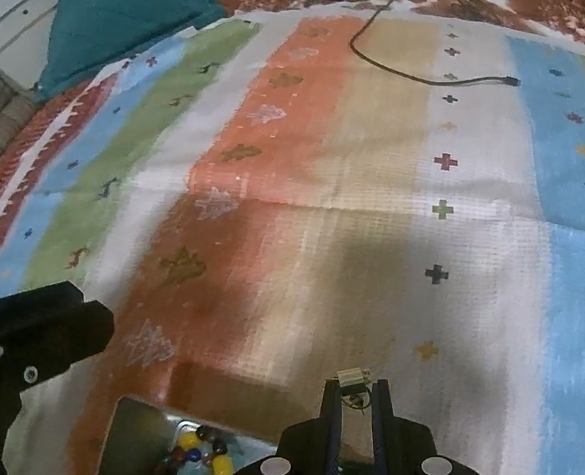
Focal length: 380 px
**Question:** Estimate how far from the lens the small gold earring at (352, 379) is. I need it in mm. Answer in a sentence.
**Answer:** From where the picture was taken, the small gold earring at (352, 379) is about 119 millimeters away.

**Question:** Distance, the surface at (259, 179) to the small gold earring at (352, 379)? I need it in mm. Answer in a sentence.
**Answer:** A straight line from the surface at (259, 179) to the small gold earring at (352, 379) would be 240 millimeters long.

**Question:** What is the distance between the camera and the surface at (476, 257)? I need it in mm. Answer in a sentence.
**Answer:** In camera coordinates, the surface at (476, 257) has a depth of 243 millimeters.

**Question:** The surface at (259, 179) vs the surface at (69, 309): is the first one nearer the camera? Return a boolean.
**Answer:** false

